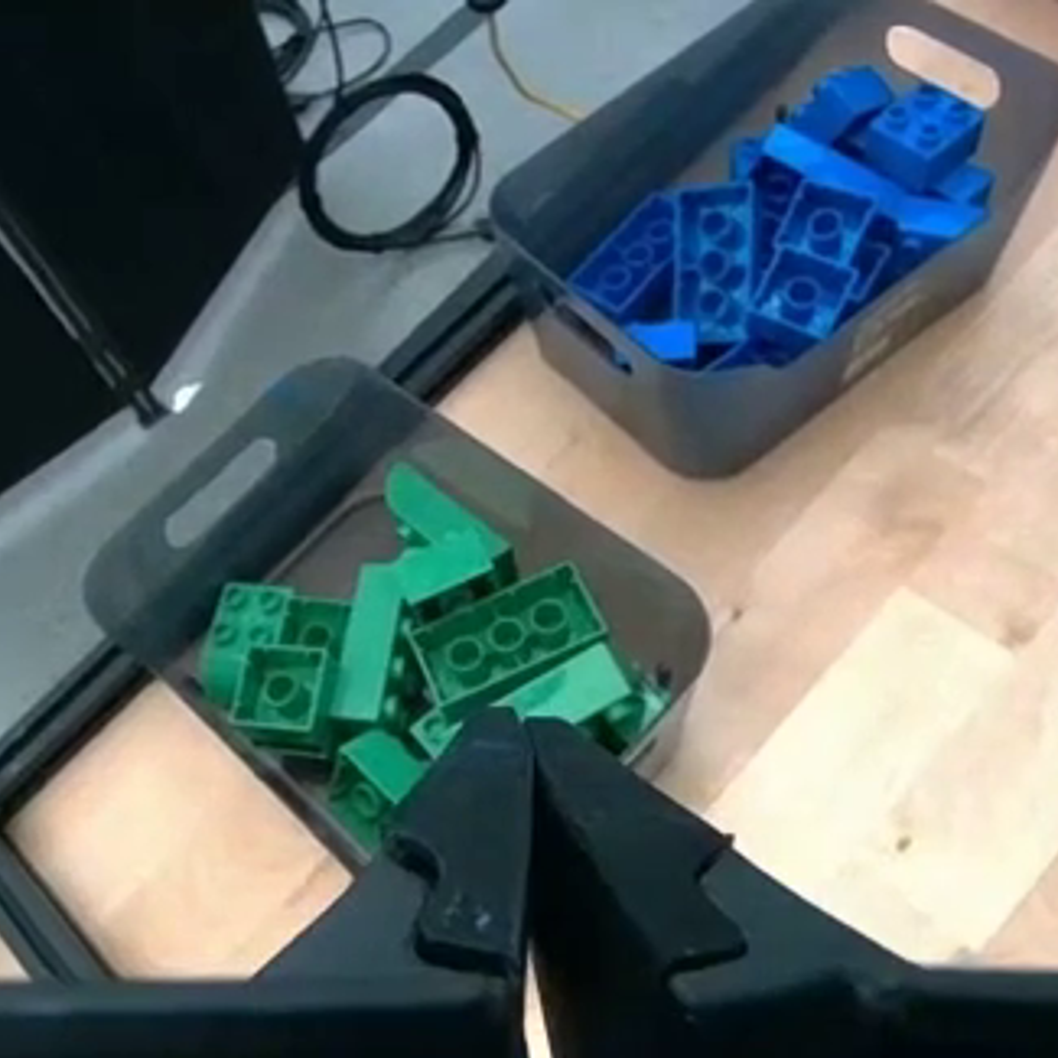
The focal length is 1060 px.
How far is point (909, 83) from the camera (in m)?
0.46
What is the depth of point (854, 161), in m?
0.44
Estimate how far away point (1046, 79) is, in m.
0.39
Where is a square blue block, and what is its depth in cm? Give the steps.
Pixel: (854, 96)
Endpoints: (807, 133), (877, 75)
Apparent size = √((877 - 807)² + (133 - 75)²) = 91 px
Actual size ≈ 3.9 cm
Distance = focal length × actual size / apparent size = 1060 × 3.9 / 91 = 45.4 cm
